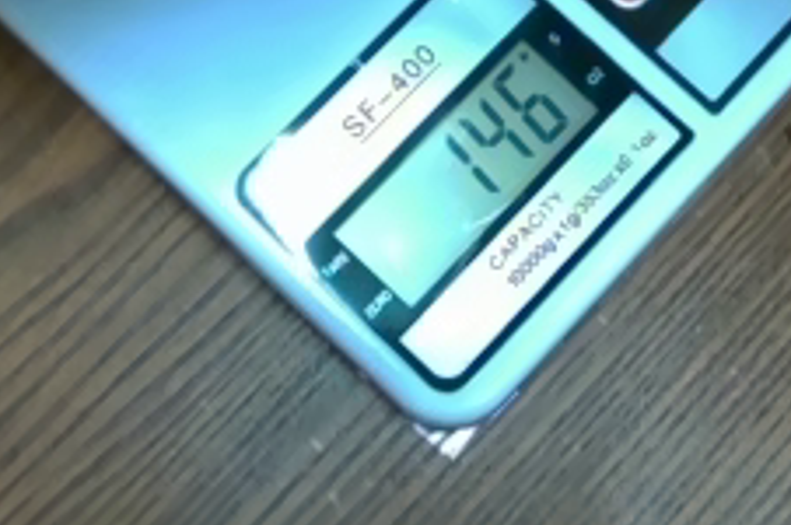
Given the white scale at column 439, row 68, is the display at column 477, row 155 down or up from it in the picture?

down

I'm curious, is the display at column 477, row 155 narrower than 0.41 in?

no

